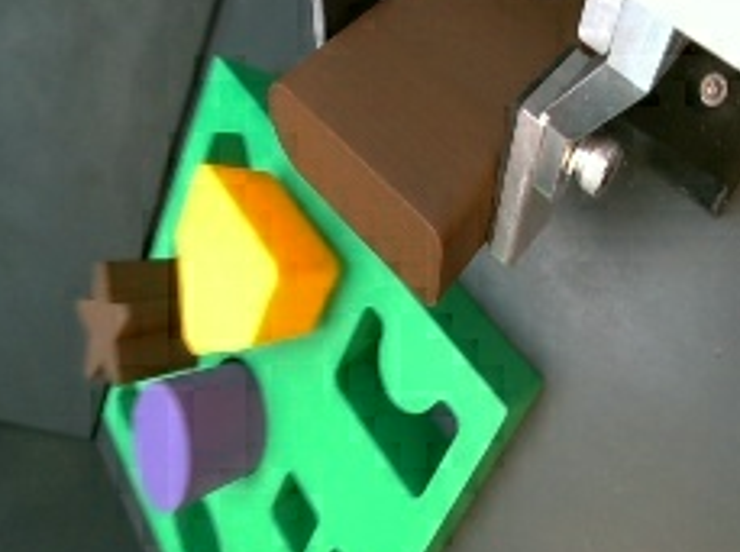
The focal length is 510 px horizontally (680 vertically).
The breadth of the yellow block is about seventy-four millimetres.
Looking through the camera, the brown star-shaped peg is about two hundred seventy-three millimetres away.
